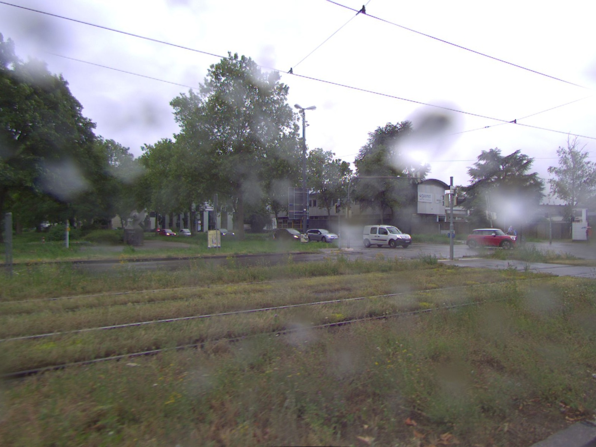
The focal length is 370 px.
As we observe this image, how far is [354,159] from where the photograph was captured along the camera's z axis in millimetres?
51584

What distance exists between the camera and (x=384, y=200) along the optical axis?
5920 centimetres

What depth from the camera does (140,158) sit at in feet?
181

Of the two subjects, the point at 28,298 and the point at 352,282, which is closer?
the point at 28,298

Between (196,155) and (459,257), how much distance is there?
30.0 meters

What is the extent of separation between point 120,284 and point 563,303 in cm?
914

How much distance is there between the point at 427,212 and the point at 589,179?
25.7m

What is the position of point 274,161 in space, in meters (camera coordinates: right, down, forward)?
(-2.16, -5.54, 34.30)

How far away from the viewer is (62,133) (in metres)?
23.8

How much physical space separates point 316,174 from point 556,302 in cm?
5335

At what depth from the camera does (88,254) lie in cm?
1536

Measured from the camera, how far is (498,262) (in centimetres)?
1428

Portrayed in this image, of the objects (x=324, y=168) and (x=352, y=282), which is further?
(x=324, y=168)

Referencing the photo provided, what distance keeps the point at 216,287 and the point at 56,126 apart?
21606 millimetres

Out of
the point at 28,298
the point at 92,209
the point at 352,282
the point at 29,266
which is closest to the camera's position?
the point at 28,298

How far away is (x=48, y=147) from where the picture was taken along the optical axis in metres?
23.6

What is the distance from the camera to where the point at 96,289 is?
8645 mm

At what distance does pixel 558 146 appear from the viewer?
48.7m

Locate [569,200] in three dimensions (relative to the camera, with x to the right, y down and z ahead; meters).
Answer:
(36.89, -3.05, 48.36)

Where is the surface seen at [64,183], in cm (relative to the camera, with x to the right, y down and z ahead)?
(-1470, -245, 2382)

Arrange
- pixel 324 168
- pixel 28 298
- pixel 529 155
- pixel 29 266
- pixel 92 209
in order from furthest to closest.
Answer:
pixel 529 155, pixel 324 168, pixel 92 209, pixel 29 266, pixel 28 298

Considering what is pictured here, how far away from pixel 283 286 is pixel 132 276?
3.98 metres

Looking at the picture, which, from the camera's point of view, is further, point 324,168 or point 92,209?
point 324,168
